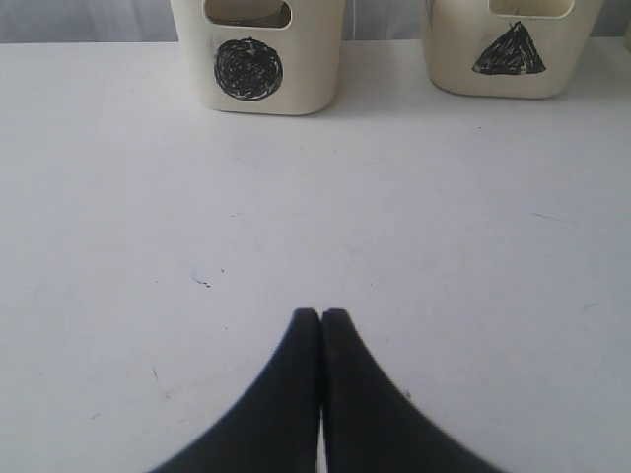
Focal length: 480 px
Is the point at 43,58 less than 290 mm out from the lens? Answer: no
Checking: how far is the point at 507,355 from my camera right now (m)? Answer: about 0.288 m
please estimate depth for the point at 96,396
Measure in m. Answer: about 0.265 m
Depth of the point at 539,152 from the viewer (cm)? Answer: about 46.1 cm
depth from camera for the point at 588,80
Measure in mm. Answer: about 583 mm
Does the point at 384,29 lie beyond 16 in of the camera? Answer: yes
